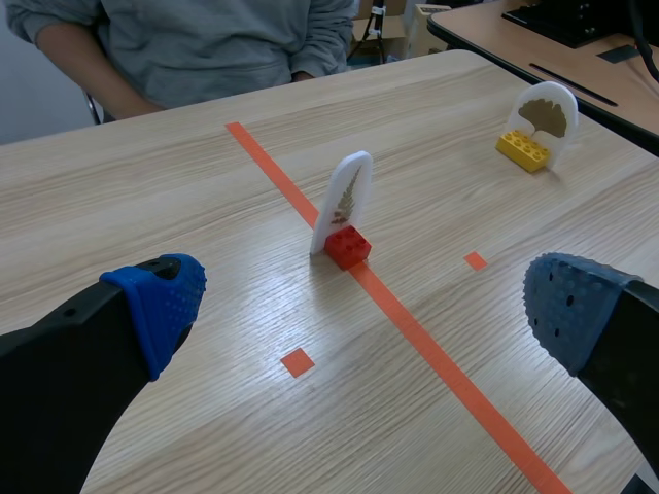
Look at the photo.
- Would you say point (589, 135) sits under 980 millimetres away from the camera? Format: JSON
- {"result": true}
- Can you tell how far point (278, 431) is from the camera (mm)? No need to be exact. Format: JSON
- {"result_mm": 286}
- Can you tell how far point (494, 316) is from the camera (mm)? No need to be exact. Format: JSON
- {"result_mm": 372}
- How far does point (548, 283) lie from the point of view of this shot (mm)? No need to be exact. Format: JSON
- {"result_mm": 99}
